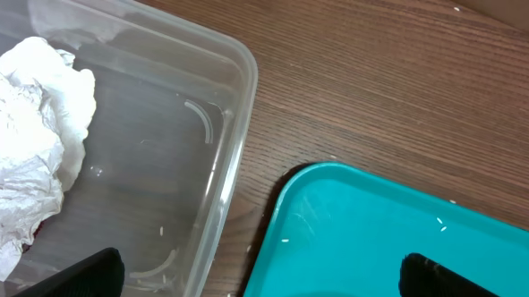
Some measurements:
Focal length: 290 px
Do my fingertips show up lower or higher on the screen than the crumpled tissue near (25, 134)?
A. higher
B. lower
B
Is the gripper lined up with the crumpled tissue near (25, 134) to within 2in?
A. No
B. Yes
A
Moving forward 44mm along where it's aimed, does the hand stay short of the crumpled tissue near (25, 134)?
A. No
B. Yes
B
